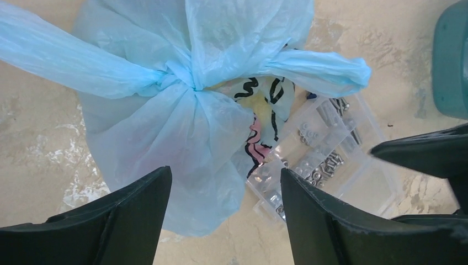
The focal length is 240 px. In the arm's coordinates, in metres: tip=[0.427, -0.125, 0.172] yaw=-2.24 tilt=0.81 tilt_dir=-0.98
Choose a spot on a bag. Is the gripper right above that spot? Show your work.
Bag: at (161, 61)
Spot straight below the gripper: (211, 161)
Gap right in the image ≈ -0.036 m
Gap up in the image ≈ 0.075 m
Image right, in the arm's axes = (cos(yaw), sin(yaw)) = (cos(-2.24), sin(-2.24)) = (-0.620, -0.784)
Image up, in the arm's axes = (-sin(yaw), cos(yaw)) = (0.784, -0.620)
Move = gap right · image right + gap up · image up = -0.036 · (-0.620, -0.784) + 0.075 · (0.784, -0.620) = (0.081, -0.018) m
Target = tip + move = (0.427, -0.125) + (0.081, -0.018) = (0.508, -0.143) m
Distance to move = √(0.081² + (-0.018)²) = 0.083 m
Lined up (within 0.02 m)? 0.083 ≥ 0.02, so no
